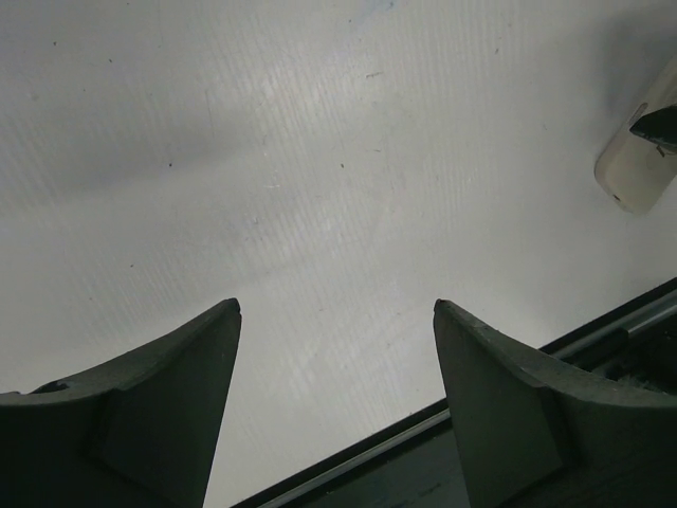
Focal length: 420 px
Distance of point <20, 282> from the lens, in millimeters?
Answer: 212mm, roughly.
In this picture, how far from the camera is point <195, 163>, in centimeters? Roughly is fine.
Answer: Somewhere near 22cm.
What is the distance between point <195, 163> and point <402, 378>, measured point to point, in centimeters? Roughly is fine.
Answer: Around 22cm, point to point.
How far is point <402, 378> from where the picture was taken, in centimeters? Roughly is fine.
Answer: Roughly 33cm from the viewpoint.
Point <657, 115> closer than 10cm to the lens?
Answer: no
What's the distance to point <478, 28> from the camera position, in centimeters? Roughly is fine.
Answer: Approximately 24cm.
